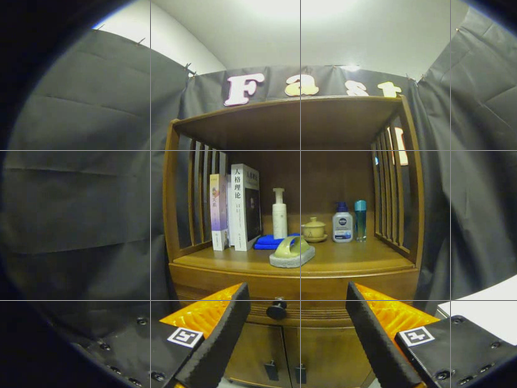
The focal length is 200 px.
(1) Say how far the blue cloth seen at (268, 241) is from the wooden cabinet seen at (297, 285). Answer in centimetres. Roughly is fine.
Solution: 23cm.
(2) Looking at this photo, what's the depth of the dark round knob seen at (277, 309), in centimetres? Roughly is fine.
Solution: 31cm.
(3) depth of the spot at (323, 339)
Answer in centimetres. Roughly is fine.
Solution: 31cm.
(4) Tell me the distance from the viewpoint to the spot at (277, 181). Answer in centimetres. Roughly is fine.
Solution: 73cm.
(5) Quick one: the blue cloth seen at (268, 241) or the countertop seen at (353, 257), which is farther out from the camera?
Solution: The blue cloth.
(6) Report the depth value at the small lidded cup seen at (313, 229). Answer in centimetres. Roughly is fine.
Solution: 58cm.
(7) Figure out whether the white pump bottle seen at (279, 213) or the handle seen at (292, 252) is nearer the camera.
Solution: The handle.
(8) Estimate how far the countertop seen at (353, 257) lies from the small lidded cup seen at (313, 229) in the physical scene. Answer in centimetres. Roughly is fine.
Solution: 20cm.
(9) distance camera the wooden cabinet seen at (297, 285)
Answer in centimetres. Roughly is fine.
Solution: 33cm.
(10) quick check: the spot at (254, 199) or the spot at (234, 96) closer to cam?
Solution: The spot at (254, 199).
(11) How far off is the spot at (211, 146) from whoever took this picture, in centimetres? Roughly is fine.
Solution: 67cm.
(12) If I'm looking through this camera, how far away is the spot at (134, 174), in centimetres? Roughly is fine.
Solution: 93cm.
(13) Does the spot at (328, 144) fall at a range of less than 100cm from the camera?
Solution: Yep.
